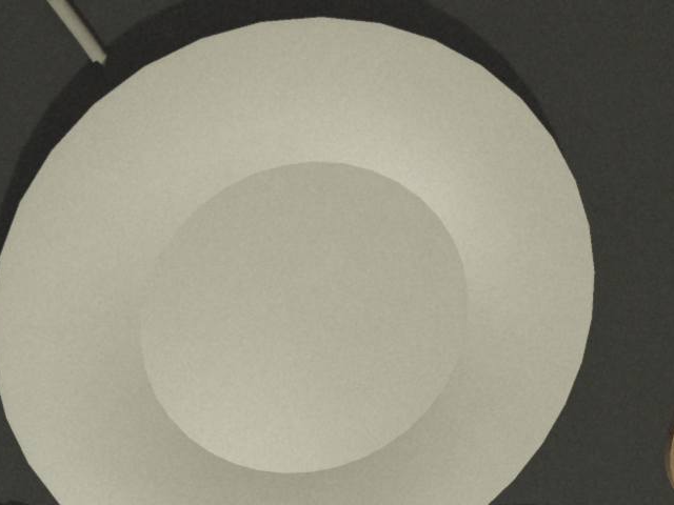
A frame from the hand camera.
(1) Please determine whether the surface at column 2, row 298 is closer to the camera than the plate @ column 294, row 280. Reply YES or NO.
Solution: YES
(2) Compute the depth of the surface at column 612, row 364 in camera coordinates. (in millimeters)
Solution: 310 mm
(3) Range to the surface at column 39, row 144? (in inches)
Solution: 8.6 in
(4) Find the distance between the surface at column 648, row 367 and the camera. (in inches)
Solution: 12.4 in
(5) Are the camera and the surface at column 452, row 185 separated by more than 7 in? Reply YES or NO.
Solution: YES
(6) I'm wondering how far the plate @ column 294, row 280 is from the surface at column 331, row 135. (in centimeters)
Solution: 5.9 cm
